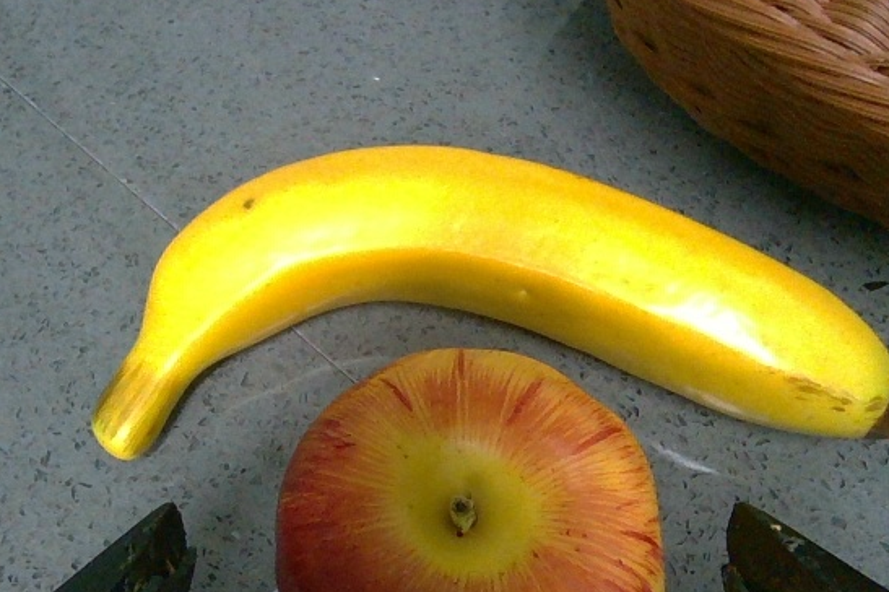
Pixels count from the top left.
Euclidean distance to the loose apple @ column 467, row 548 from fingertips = 7 millimetres
